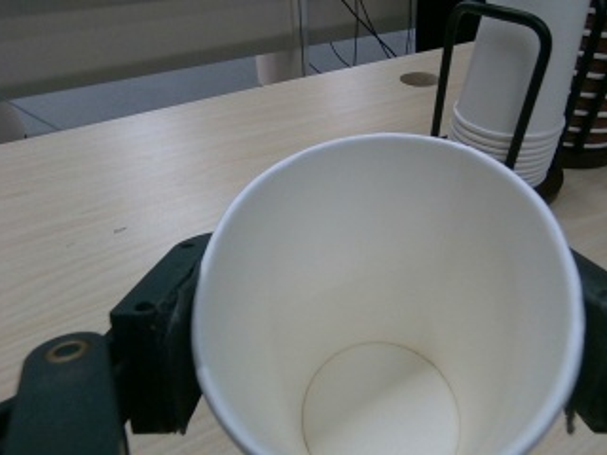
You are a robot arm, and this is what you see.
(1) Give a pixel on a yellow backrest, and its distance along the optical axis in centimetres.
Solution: Yellow backrest not found.
(2) Let me know the depth of point (494, 319).
Solution: 9.2 centimetres.
